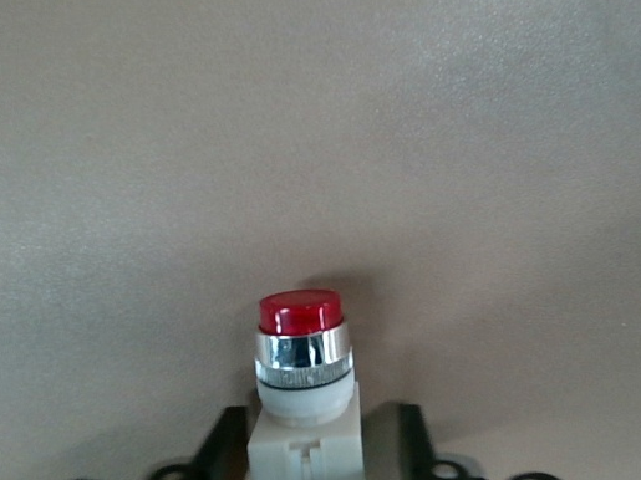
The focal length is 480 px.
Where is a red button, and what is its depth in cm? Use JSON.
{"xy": [295, 312], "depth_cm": 13.4}
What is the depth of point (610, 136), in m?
0.146
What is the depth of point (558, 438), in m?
0.161
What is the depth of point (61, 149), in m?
0.143
